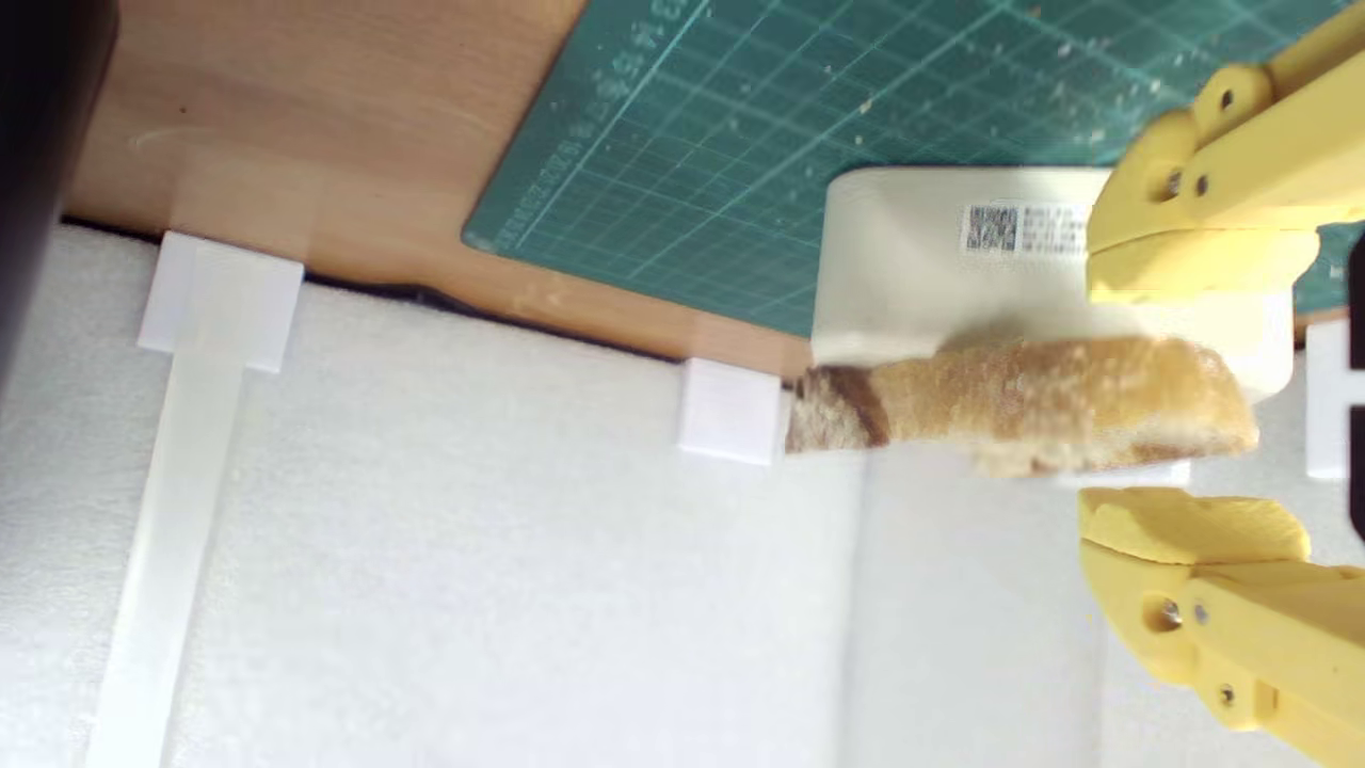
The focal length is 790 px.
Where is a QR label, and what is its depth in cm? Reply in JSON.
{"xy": [1030, 230], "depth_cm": 24.3}
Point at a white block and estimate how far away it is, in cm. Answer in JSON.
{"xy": [225, 289], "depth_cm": 46.6}
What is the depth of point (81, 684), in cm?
42.2
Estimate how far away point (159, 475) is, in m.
0.446
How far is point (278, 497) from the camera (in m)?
0.468
